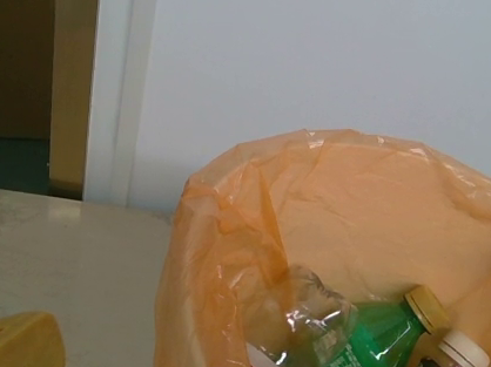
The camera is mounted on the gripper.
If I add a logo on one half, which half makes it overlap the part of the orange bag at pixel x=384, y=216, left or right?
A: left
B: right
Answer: B: right
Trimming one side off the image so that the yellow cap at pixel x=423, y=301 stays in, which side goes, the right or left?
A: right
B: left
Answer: B: left
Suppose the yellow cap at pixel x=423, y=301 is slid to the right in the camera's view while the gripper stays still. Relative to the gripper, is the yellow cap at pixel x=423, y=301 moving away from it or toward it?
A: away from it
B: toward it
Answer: A: away from it
